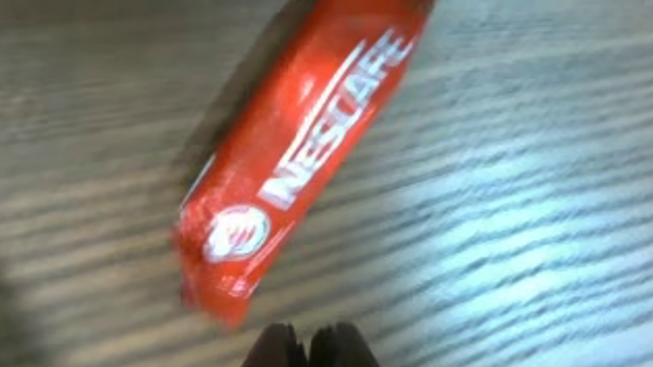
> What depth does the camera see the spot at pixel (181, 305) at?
It's 6.5 inches away.
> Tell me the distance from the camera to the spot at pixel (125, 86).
Around 5.6 inches.
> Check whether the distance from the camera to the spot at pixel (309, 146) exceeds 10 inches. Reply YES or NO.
NO
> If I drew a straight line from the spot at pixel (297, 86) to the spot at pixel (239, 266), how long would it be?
I'd say 1.6 inches.
